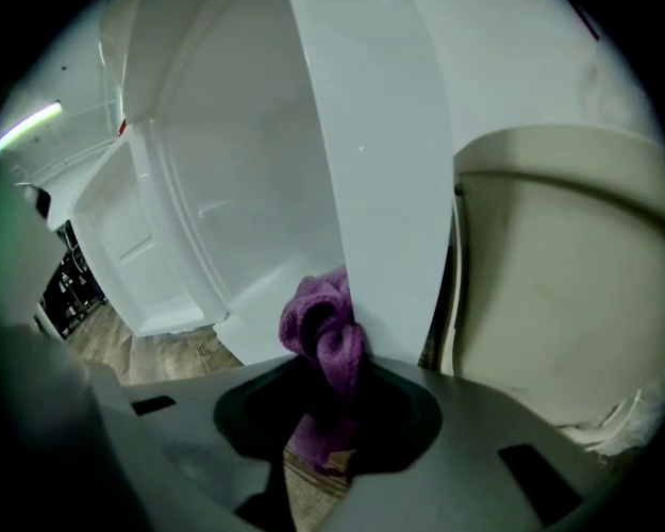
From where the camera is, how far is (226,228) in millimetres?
235

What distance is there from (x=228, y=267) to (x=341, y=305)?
0.823 feet

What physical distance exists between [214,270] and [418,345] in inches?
11.74

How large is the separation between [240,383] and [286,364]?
0.032m

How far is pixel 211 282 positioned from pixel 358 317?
0.890ft

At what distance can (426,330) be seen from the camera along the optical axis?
0.072m

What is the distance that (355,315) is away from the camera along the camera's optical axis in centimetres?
8.3

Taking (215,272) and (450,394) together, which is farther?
(215,272)

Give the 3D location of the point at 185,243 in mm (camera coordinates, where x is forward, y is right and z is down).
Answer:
(198, -228, -37)

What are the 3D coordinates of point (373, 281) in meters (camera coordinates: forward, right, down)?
(0.076, 0.020, 0.007)

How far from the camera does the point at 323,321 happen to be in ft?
0.290

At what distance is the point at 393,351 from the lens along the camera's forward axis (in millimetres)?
81

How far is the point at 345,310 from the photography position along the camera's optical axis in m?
0.085

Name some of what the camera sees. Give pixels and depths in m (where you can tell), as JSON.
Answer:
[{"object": "purple cloth", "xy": [323, 333], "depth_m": 0.087}, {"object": "open cabinet", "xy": [196, 197]}]

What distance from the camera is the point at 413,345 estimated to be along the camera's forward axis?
0.076m

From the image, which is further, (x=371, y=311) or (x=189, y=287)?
(x=189, y=287)

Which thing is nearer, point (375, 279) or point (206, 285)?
point (375, 279)

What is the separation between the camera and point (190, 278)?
218 millimetres
